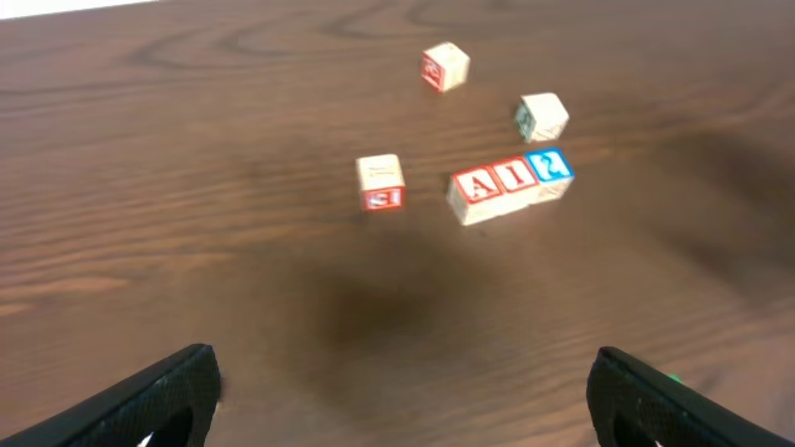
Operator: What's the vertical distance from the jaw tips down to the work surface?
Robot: 17.0 centimeters.
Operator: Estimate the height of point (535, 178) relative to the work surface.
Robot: 3.0 centimeters.
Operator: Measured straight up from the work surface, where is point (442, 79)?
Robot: 1.8 centimeters.
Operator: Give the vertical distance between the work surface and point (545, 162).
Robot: 3.0 centimeters.
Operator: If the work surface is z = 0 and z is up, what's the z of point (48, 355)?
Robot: 0.0 centimeters.
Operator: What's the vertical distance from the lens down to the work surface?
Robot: 26.9 centimeters.
